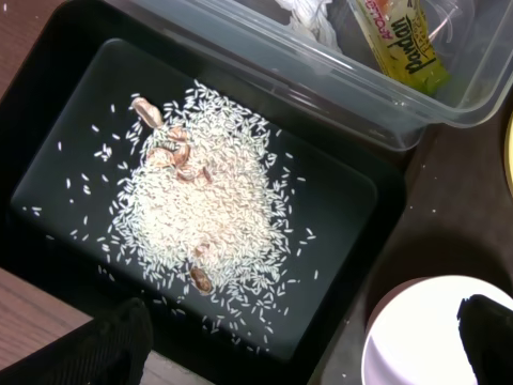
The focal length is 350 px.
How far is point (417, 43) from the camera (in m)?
0.252
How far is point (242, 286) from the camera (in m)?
0.265
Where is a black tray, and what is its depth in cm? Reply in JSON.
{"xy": [55, 118], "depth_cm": 26.3}
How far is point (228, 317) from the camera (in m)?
0.264
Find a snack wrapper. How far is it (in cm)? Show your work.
Position in the image: (407, 39)
Endpoints: (374, 54), (427, 34)
Apparent size = √((427 - 374)² + (54 - 34)²) = 57 px
Physical size ≈ 4.0 cm
Distance from the camera = focal length · physical size / apparent size = 350 · 4.0 / 57 = 24.6 cm
